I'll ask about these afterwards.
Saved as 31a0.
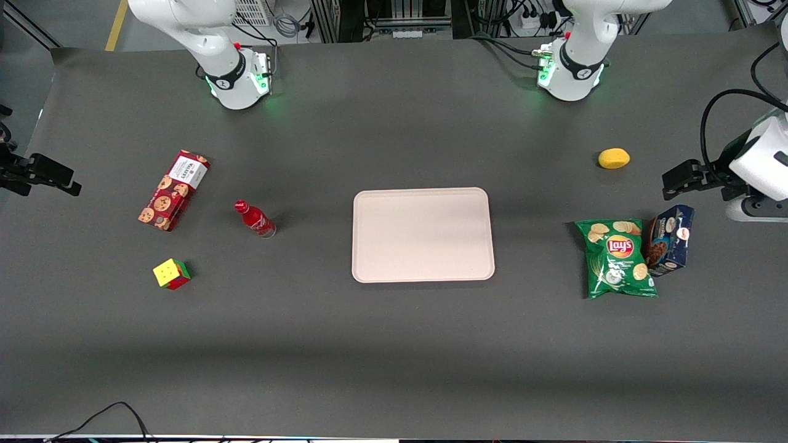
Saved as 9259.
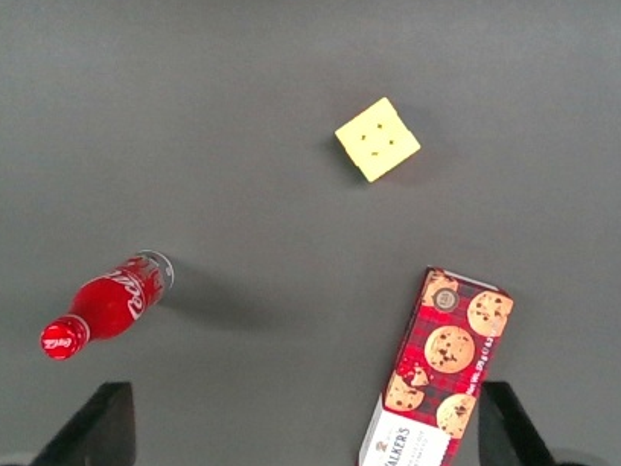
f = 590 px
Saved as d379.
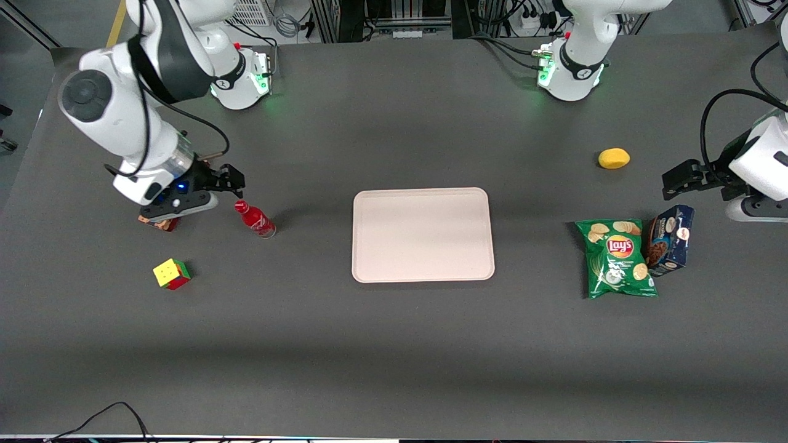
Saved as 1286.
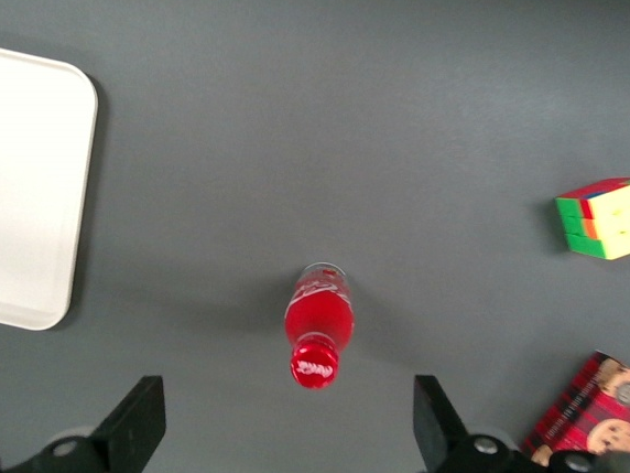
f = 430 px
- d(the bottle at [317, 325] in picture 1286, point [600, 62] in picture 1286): 36.6 centimetres.
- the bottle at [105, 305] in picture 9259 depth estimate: 48.6 centimetres.
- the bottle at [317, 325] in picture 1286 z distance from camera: 28.1 centimetres.
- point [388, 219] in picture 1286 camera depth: 41.9 centimetres.
